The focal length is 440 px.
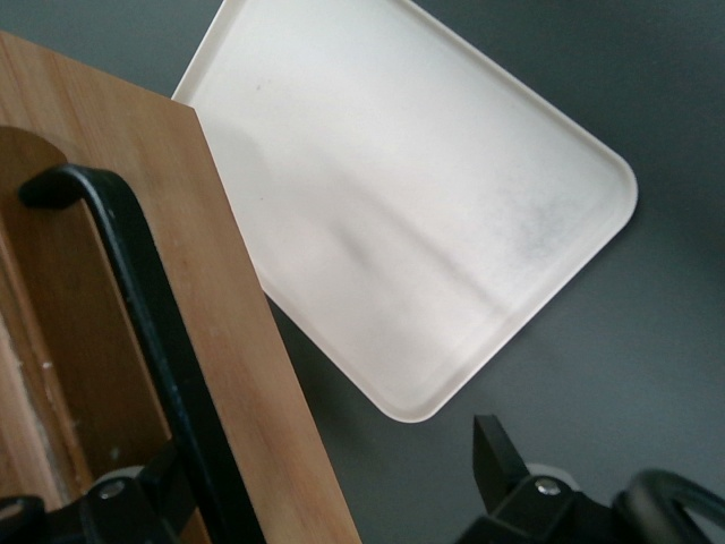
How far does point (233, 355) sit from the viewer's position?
0.18m

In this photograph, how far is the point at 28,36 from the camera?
497mm

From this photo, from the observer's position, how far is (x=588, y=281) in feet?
1.05

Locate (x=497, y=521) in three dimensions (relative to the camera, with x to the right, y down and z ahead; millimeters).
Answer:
(24, 45, 79)

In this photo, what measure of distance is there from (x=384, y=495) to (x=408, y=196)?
0.891 feet

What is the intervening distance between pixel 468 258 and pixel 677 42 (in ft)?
0.65

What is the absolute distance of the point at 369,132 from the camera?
14.42 inches

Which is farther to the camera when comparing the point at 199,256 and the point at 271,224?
the point at 271,224

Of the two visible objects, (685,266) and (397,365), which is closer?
(685,266)

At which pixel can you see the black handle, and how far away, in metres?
(148, 341), 0.119 metres

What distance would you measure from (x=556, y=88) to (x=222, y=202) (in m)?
0.25

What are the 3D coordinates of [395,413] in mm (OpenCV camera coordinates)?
(24, 122, 379)

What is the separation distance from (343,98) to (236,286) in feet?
0.76

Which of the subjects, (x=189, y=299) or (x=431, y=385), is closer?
(x=189, y=299)

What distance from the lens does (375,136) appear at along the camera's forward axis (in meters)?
0.36

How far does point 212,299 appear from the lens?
188 mm

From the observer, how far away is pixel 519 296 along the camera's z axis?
1.106 feet

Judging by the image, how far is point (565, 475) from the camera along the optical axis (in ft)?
1.11
